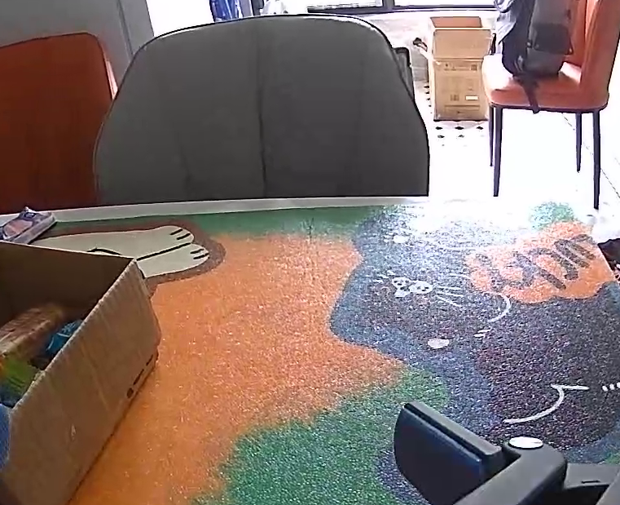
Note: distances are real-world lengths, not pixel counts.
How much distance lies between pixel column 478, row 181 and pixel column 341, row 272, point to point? approx 1755 millimetres
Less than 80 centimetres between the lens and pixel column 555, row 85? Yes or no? no
